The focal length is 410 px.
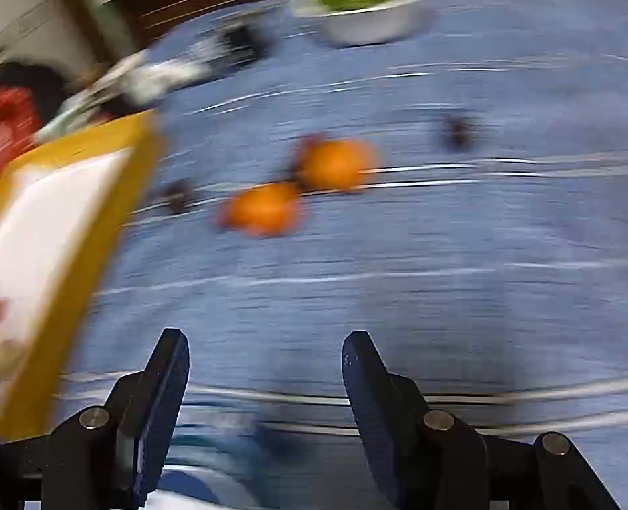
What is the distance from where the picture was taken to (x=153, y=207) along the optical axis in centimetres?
32.3

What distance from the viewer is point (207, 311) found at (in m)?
0.235

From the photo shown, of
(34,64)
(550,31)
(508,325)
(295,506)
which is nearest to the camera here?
(295,506)

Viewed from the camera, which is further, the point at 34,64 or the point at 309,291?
the point at 34,64

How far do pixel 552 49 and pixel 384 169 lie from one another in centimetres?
23.8

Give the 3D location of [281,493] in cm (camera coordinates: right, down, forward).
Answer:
(-1.1, 10.6, 16.0)

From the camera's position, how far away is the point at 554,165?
231 mm

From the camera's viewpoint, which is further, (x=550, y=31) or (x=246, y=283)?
(x=550, y=31)

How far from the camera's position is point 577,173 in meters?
0.221

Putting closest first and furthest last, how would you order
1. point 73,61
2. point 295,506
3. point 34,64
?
point 295,506 → point 34,64 → point 73,61

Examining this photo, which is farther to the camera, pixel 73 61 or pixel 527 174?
pixel 73 61

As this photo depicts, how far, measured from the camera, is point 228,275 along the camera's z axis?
249 mm

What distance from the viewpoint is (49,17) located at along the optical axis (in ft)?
4.403

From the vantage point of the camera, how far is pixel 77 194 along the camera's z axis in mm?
374

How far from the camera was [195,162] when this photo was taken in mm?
342

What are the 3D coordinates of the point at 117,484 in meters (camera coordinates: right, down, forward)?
(-0.033, 0.042, 0.059)

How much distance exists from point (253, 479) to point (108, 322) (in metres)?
0.154

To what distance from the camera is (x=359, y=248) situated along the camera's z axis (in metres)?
0.237

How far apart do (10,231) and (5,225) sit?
26mm

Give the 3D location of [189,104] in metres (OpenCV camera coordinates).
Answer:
(-0.137, -0.170, 0.424)

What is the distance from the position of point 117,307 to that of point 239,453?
0.472 feet

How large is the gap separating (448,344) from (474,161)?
0.131 meters

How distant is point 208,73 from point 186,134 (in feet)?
0.363
